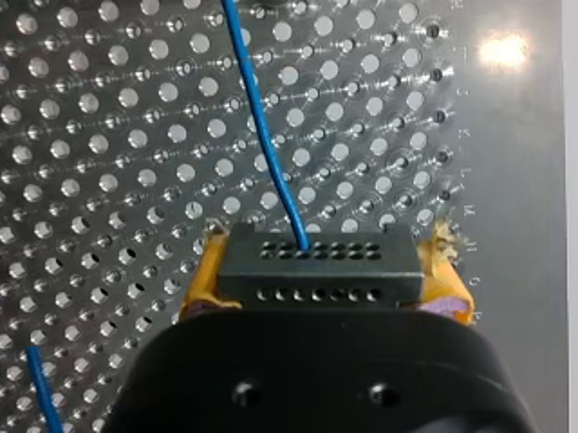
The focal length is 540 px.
(1) Depth reading at the black connector near [316, 266]?
Solution: From the lens, the black connector near [316, 266] is about 114 millimetres away.
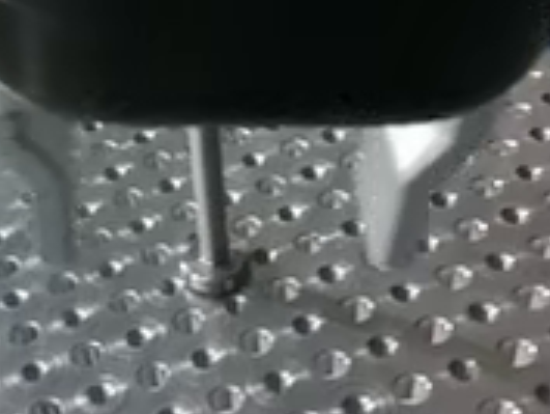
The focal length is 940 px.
(2) Depth reading at the thin metal post near [206, 191]?
Solution: From the lens, the thin metal post near [206, 191] is about 245 millimetres away.
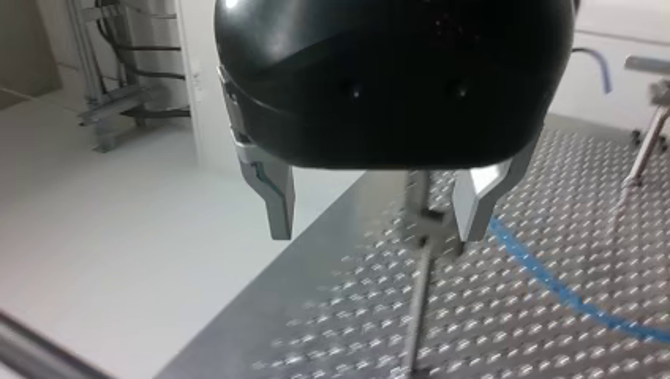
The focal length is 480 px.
(3) Depth reading at the small clip near [427, 226]?
Solution: From the lens, the small clip near [427, 226] is about 225 millimetres away.
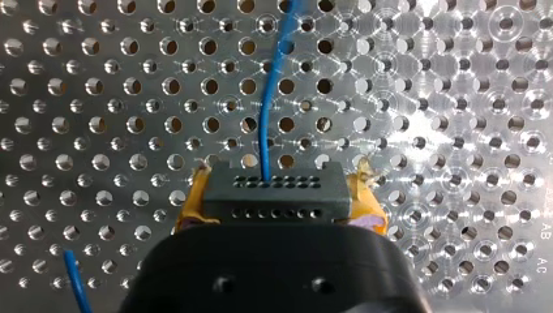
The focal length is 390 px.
(4) Depth reading at the black connector near [278, 192]?
Solution: From the lens, the black connector near [278, 192] is about 112 millimetres away.
